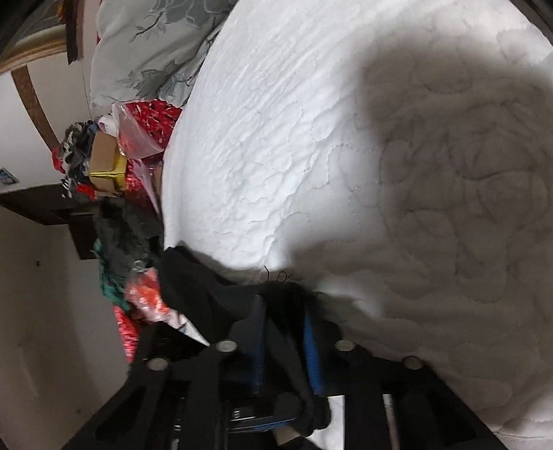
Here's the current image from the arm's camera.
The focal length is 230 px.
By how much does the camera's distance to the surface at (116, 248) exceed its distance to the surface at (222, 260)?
Approx. 55.6 centimetres.
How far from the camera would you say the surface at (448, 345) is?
Approx. 4.6 centimetres.
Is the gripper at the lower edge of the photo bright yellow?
No, the gripper is black.
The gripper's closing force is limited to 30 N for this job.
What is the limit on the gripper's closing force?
30 N
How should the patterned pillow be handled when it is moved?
Grasp it gently by an edge or corner and lift it without pulling hard on the fabric.
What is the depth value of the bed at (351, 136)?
Approx. 7.6 centimetres.
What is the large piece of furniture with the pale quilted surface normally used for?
It is normally used for sleeping or resting.
